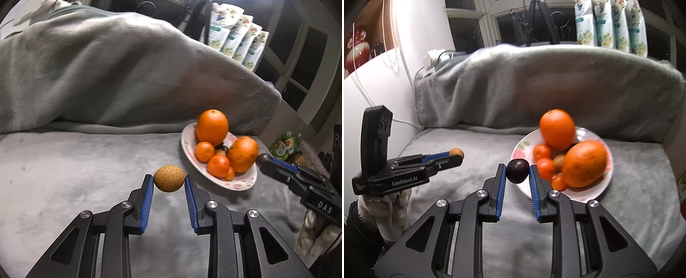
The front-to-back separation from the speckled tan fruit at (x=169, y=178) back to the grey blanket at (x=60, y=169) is 3.7 cm.
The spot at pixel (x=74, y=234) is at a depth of 4.7 cm.
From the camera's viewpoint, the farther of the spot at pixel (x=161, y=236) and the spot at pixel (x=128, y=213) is the spot at pixel (x=161, y=236).
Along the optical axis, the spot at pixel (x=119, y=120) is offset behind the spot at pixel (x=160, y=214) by 8.4 cm.
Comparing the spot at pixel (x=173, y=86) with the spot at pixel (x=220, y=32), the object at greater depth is the spot at pixel (x=220, y=32).
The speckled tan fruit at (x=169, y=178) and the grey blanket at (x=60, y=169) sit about 16.4 cm from each other.
